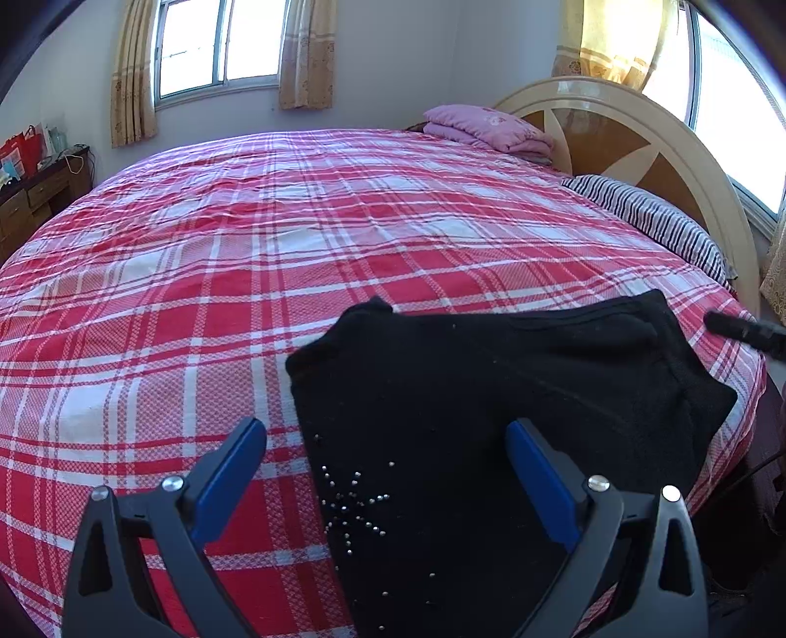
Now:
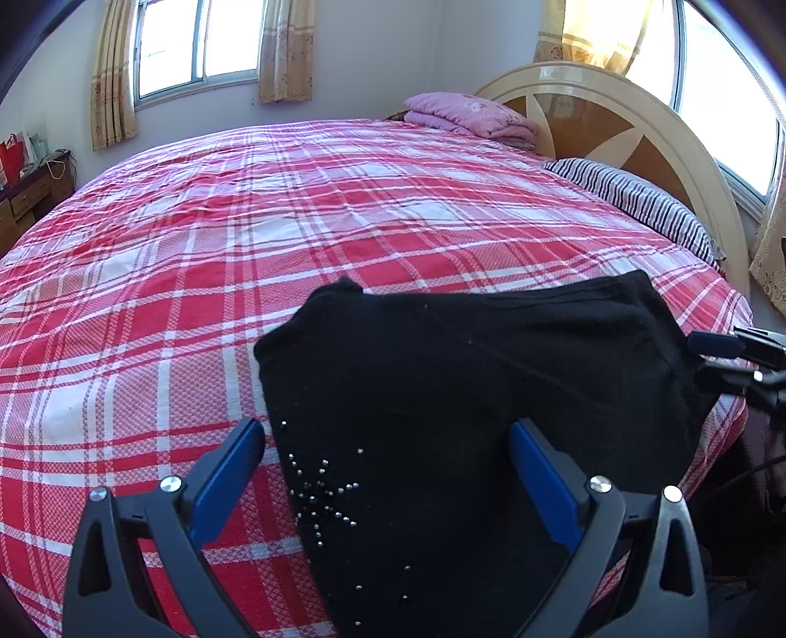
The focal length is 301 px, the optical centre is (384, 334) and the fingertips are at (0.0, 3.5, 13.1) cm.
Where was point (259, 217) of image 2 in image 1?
[284, 226]
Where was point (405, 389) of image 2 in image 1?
[437, 408]
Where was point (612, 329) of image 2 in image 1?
[629, 349]
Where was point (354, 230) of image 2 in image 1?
[380, 245]
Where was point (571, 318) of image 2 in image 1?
[591, 339]
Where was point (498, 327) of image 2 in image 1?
[523, 349]
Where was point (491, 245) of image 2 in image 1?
[512, 264]
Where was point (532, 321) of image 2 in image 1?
[555, 342]
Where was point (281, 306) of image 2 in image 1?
[309, 318]
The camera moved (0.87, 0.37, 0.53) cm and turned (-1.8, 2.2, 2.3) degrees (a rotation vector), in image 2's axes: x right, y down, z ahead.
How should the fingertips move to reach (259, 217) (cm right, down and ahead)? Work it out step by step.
Same point in image 1: (284, 226)
Lens distortion: too large to triangulate
Depth by eye ≈ 27.1 cm
Right of the camera ≈ -12.7 cm
Down from the camera ≈ -11.9 cm
From the fingertips = (right, down, depth) - fingertips = (-12.7, -11.9, 27.1) - (0.0, 3.5, 13.1) = (-12.7, -15.4, 14.0) cm
Between the fingers? no
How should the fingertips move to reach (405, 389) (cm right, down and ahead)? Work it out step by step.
Same point in image 1: (437, 408)
Lens distortion: small
Corrected for the turn = (437, 408) rotated by (1.8, -2.2, -2.3) degrees = (428, 396)
Shift in x = 428 - 405 = 23 px
Pixels from centre = 428 - 384 = 44 px
Depth = (focal length · move right - pixels from centre · move ahead) / shift = (301 · 0.87 - 44 · 0.53) / 23 = (261.87 - 23.32) / 23 = 238.55 / 23 = 10.4 cm
Right of the camera = (x - centre x) · depth / focal length = (405 - 384) · 10.4 / 301 = 0.7 cm
Down from the camera = (y - centre y) · depth / focal length = (389 - 334) · 10.4 / 301 = 1.9 cm
From the fingertips = (right, down, depth) - fingertips = (0.7, 1.9, 10.4) - (0.0, 3.5, 13.1) = (0.7, -1.6, -2.7) cm
Between the fingers? no
